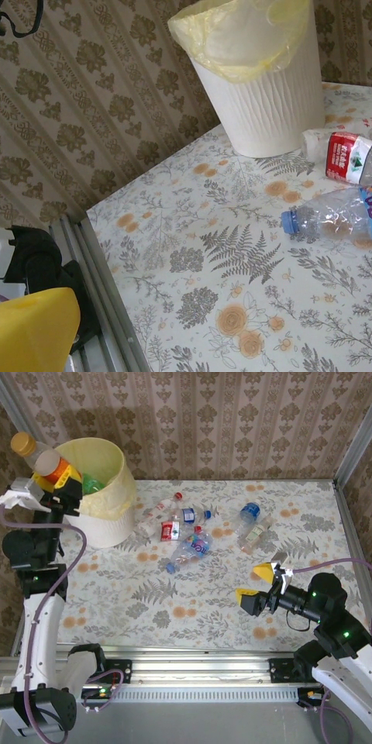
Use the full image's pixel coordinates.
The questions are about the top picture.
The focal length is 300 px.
For a student exercise: find the displacement, in the gripper frame, from the fingertips to the pale yellow bag at <242, 35>. Use metres. A rough figure will do. Answer in a sentence. Move 0.03 meters to the right, 0.09 meters up and 0.44 meters forward.
